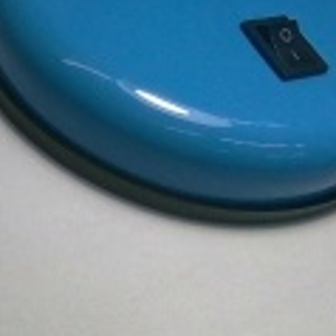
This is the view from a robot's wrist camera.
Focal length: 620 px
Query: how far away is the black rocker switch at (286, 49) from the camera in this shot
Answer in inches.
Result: 6.8 inches
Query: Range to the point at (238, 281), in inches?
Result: 6.1 inches
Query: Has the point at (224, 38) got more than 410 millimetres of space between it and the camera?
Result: No
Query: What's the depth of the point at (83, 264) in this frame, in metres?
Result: 0.143 metres
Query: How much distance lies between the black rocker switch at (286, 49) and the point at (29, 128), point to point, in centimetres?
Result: 7.1 centimetres
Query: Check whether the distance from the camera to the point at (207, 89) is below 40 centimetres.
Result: Yes
